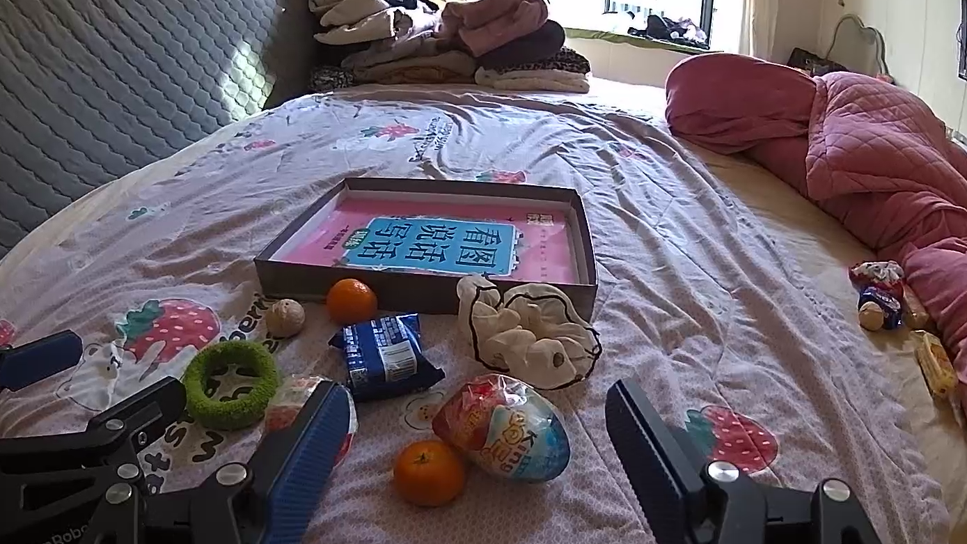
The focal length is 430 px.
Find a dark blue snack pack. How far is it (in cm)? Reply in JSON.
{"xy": [386, 359], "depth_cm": 26.5}
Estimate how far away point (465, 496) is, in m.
0.211
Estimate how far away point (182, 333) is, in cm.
29.7
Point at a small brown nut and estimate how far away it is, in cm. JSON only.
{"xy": [285, 319], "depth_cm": 30.0}
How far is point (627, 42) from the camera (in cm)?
253.8
